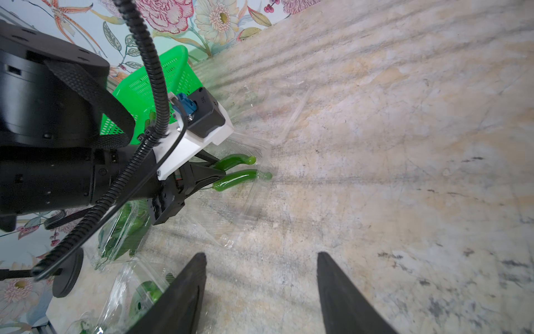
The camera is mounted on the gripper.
Am I to the right of the small green pepper at column 236, row 177, meaning I should slide left? Answer: Yes
How far to go forward till I'm level with the small green pepper at column 236, row 177? [centimetres] Round it. Don't use digits. Answer: Eighteen centimetres
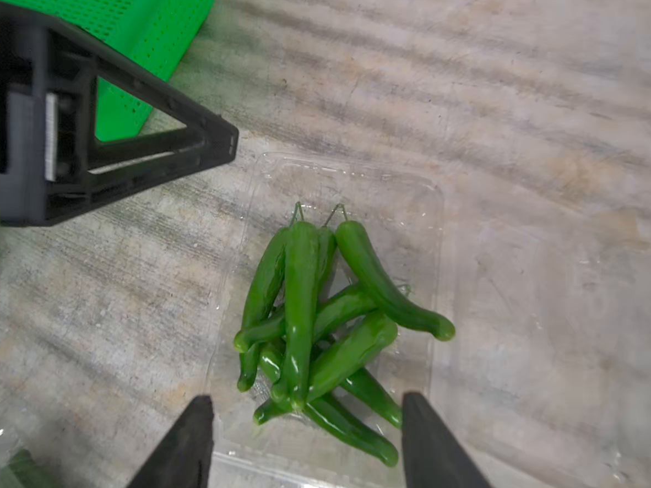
Am I to the right of the small green pepper at column 404, row 312, meaning I should slide left? Answer: No
How far to go forward till I'm level with the small green pepper at column 404, row 312? [centimetres] Round it. Don't use digits. Answer: Ten centimetres
